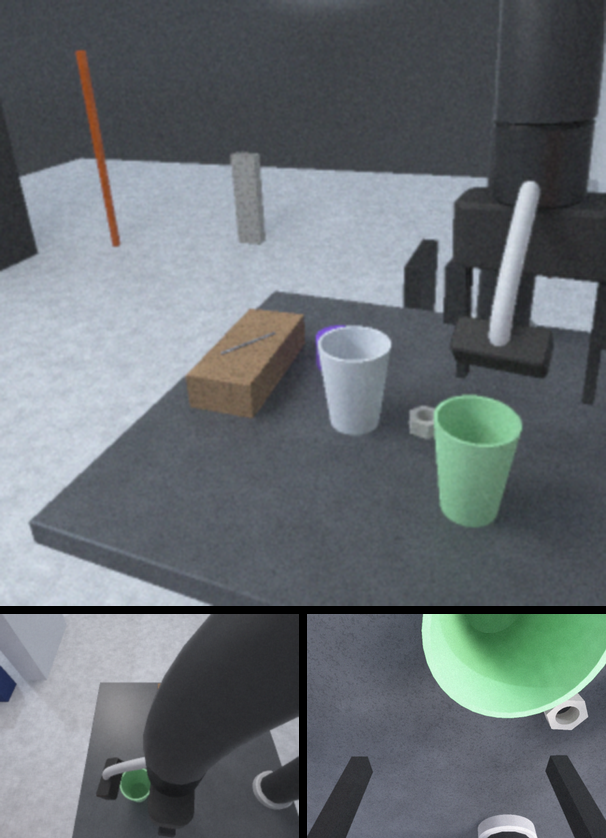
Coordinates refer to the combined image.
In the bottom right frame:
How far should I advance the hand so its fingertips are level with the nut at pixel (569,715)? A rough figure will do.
Approx. 3 inches.

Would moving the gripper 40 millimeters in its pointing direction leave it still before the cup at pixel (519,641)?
Yes

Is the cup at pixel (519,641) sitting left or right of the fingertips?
From what I can see, right.

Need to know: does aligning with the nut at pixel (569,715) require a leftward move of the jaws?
No

